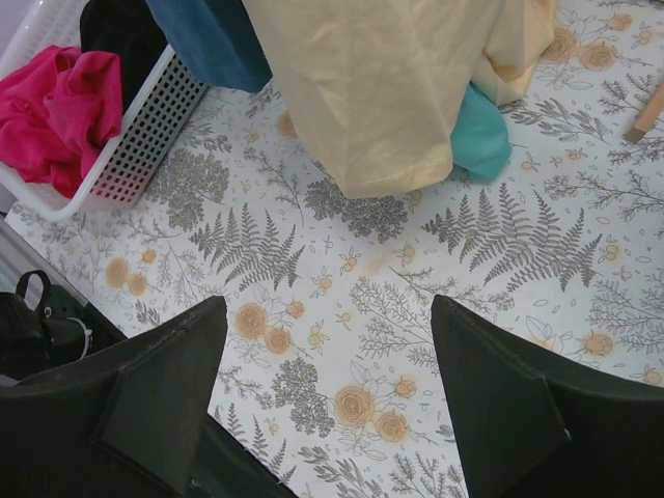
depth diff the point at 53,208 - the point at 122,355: 36.5 cm
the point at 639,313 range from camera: 34.0 cm
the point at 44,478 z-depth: 6.0 cm
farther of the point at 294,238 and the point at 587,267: the point at 294,238
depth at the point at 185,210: 52.0 cm
